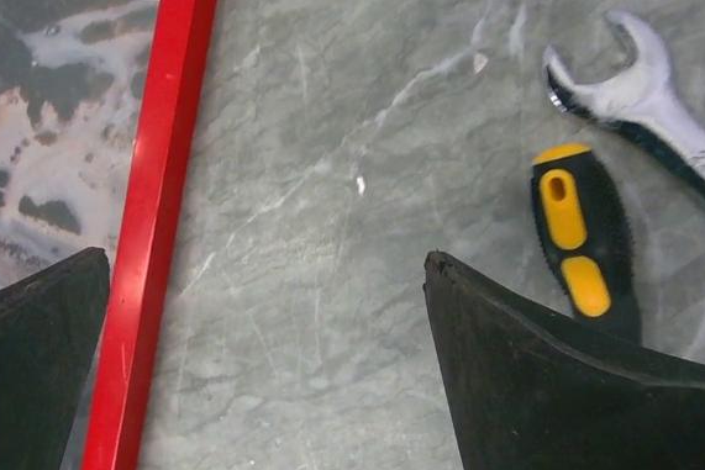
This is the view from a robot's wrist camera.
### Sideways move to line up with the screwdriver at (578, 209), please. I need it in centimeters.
Close to 11.0 centimeters to the right.

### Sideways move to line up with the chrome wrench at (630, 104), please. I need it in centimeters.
Close to 13.7 centimeters to the right.

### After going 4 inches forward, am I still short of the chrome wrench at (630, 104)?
no

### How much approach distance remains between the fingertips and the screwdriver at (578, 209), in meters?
0.037 meters along the approach axis.

